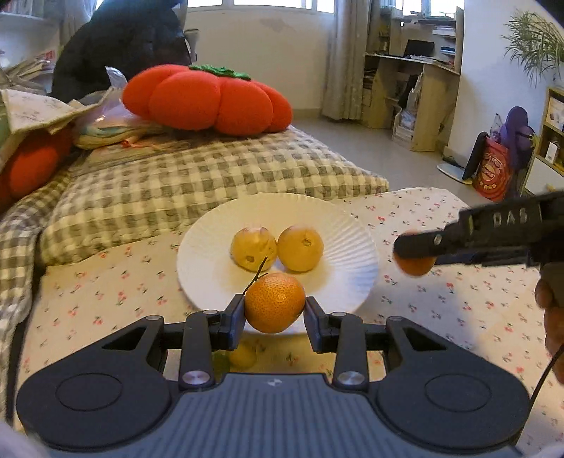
How wide does the hand have to open to take the small yellow fruit located at x=253, y=243?
=> ~50mm
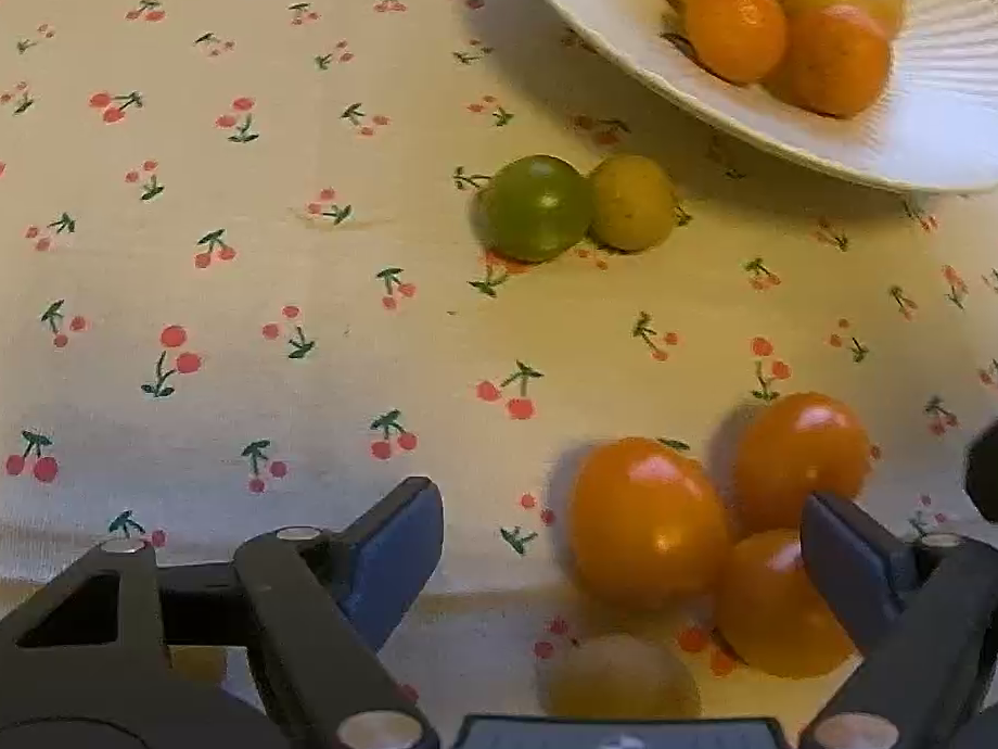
How wide does the hand have to open to take the yellow-green fruit located at x=635, y=193?
=> ~22mm
